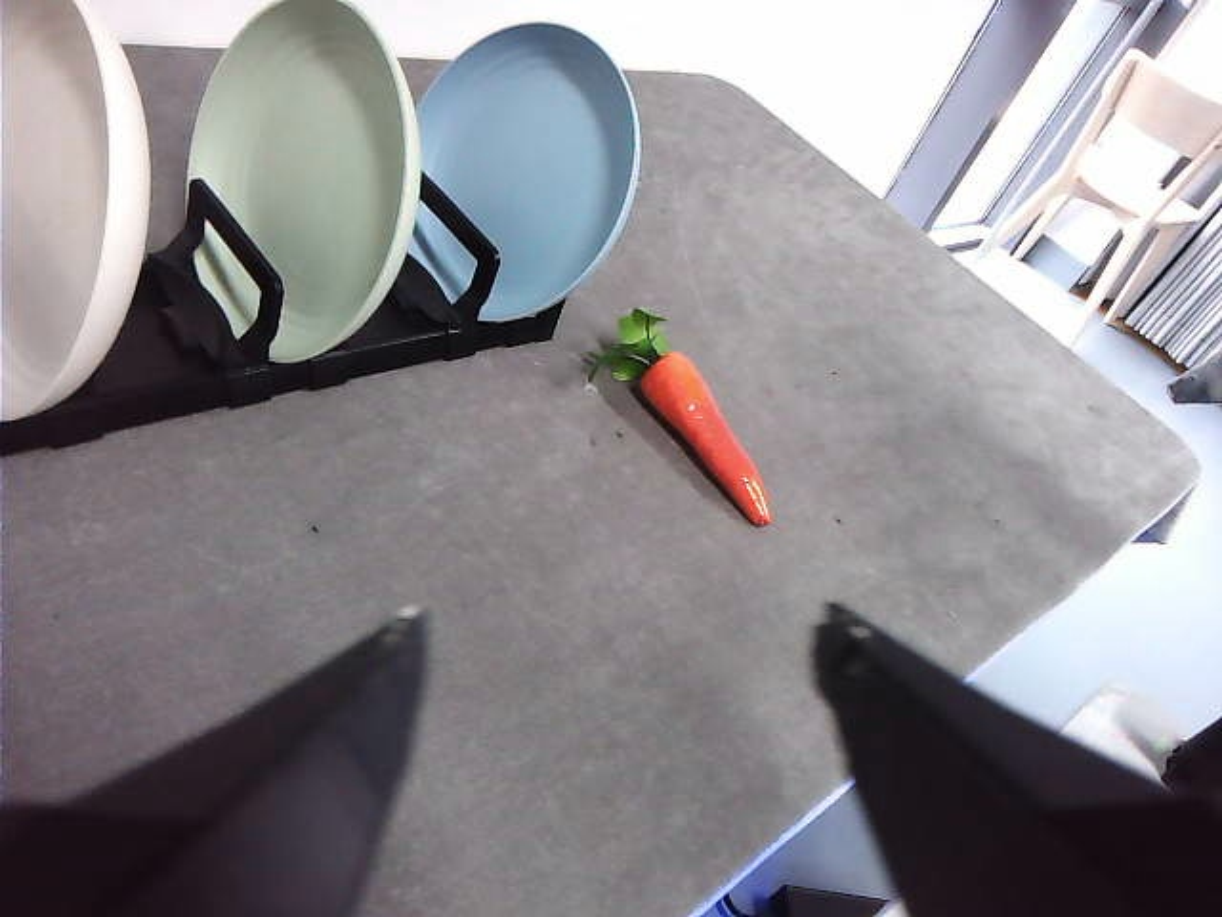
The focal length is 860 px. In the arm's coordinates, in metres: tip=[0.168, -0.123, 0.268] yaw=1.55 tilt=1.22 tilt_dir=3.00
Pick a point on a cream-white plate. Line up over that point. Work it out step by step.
Cream-white plate: pixel (58, 191)
Spot straight below the gripper: below the picture
Error right in the picture ≈ -0.235 m
Error up in the picture ≈ 0.315 m
Picture right, in the arm's axes = (cos(yaw), sin(yaw)) = (cos(1.55), sin(1.55)) = (0.021, 1.000)
Picture up, in the arm's axes = (-sin(yaw), cos(yaw)) = (-1.000, 0.021)
Move = error right × picture right + error up × picture up = -0.235 × (0.021, 1.000) + 0.315 × (-1.000, 0.021) = (-0.320, -0.228) m
Target = tip + move = (0.168, -0.123) + (-0.320, -0.228) = (-0.152, -0.351) m
Length of the move = √((-0.320)² + (-0.228)²) = 0.393 m
Lined up before the move (within 0.02 m)? 0.393 ≥ 0.02, so no
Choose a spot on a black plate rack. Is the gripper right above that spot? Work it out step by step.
Black plate rack: pixel (249, 354)
Spot straight below the gripper: below the picture
Error right in the picture ≈ -0.146 m
Error up in the picture ≈ 0.324 m
Picture right, in the arm's axes = (cos(yaw), sin(yaw)) = (cos(1.55), sin(1.55)) = (0.021, 1.000)
Picture up, in the arm's axes = (-sin(yaw), cos(yaw)) = (-1.000, 0.021)
Move = error right × picture right + error up × picture up = -0.146 × (0.021, 1.000) + 0.324 × (-1.000, 0.021) = (-0.327, -0.139) m
Target = tip + move = (0.168, -0.123) + (-0.327, -0.139) = (-0.159, -0.262) m
Length of the move = √((-0.327)² + (-0.139)²) = 0.355 m
Lined up (within 0.02 m)? 0.355 ≥ 0.02, so no
